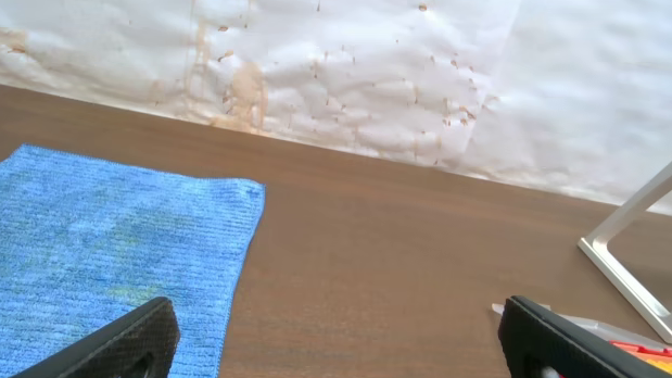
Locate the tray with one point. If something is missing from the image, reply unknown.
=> unknown
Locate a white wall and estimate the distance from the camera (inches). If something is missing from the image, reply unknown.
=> [369, 67], 22.4 inches
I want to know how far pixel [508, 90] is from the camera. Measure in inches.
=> About 23.3 inches.
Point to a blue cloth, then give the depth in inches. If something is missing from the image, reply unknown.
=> [99, 263], 11.8 inches
